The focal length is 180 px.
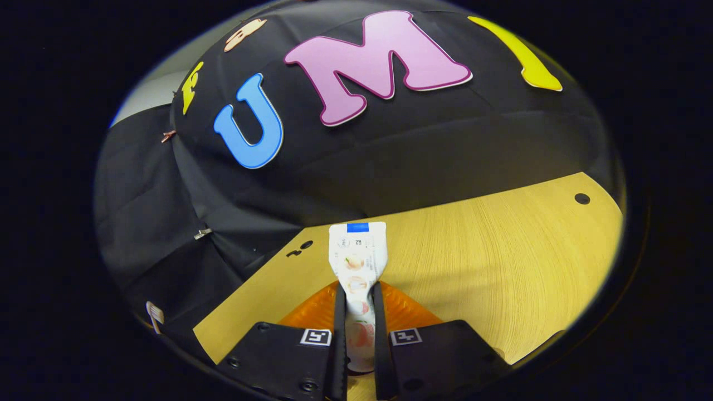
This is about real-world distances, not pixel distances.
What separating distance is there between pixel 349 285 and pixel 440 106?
0.39m

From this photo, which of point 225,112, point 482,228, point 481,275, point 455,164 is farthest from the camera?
point 225,112

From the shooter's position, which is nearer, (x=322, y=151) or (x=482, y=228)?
(x=482, y=228)

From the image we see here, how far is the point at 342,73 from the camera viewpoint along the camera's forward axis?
0.956 feet

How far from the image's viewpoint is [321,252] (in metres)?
0.50

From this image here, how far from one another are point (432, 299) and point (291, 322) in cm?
21.9

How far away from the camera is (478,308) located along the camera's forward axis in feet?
0.51

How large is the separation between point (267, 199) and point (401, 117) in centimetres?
56.4

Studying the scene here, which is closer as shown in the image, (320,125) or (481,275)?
(481,275)

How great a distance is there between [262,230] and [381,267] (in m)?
0.75

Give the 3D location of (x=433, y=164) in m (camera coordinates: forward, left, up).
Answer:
(0.384, -0.177, 0.109)

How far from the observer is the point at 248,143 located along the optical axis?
1.559 ft

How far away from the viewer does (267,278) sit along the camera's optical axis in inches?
18.89

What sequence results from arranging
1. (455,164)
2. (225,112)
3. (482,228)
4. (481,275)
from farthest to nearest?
(225,112) > (455,164) > (482,228) > (481,275)

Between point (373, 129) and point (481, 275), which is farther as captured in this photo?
point (373, 129)

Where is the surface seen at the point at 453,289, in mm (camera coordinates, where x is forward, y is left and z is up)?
(211, -143, -143)

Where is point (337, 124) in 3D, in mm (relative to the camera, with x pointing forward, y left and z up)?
(385, 47, 219)

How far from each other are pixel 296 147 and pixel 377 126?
239mm

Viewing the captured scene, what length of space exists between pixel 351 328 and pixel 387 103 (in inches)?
16.45

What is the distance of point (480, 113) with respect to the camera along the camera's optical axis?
0.26 metres

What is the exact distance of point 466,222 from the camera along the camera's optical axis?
1.099ft

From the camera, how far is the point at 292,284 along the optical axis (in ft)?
1.33

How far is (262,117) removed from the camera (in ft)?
1.35
